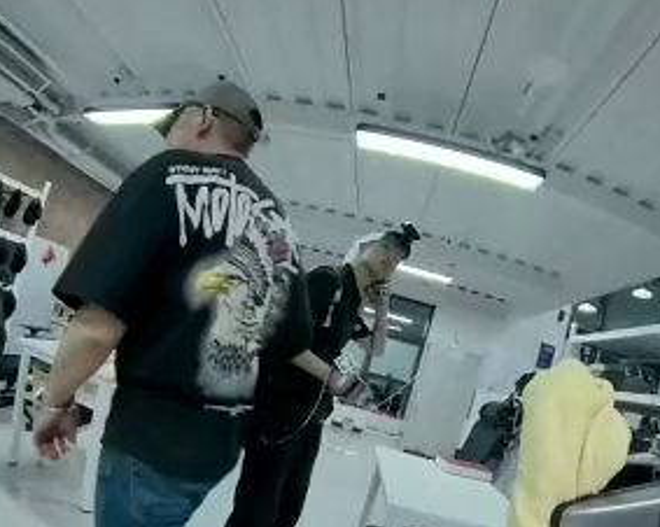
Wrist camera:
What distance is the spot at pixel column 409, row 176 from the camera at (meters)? I'd say 3.429 meters.
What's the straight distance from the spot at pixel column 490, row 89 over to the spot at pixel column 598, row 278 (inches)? Estimated: 115.0 inches.
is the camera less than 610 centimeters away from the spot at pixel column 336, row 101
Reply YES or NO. YES.
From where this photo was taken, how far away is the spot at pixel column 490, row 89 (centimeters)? Somewhere near 209.6 centimeters.
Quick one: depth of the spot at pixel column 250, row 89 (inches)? Somewhere near 110.3 inches.
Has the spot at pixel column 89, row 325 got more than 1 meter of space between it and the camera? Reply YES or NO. NO.
